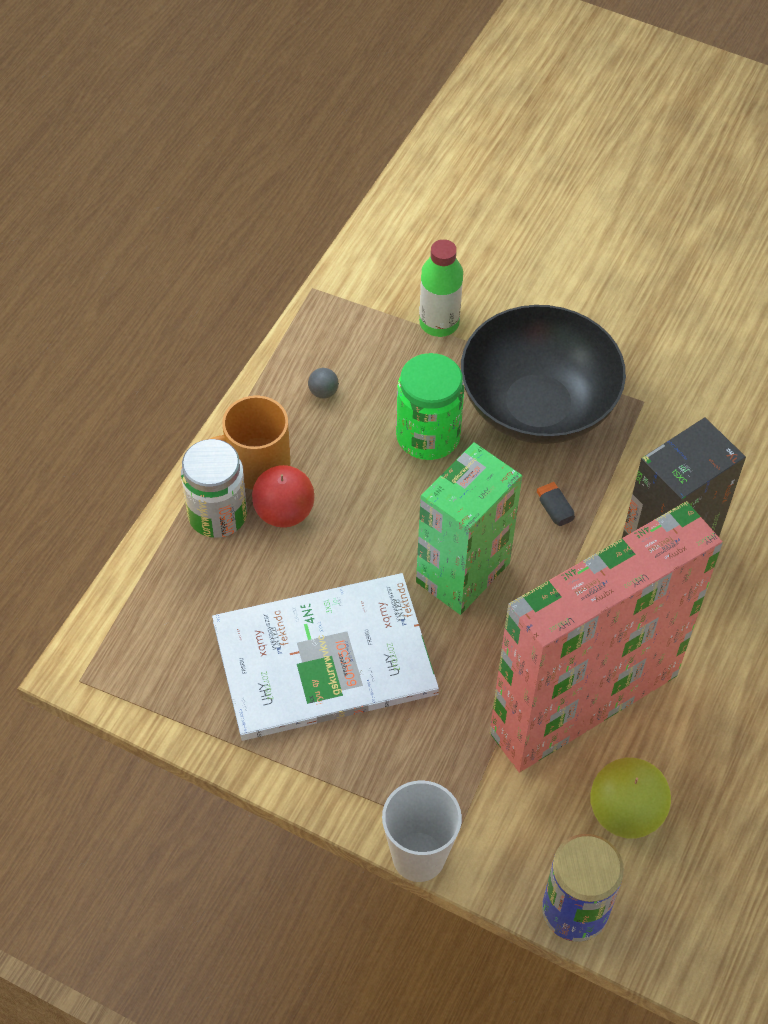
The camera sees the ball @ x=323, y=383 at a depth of 6.5 feet.
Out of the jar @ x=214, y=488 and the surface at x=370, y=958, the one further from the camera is the surface at x=370, y=958.
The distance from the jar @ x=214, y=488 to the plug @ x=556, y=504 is 1.3 feet.
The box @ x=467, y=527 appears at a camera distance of 5.6 feet.
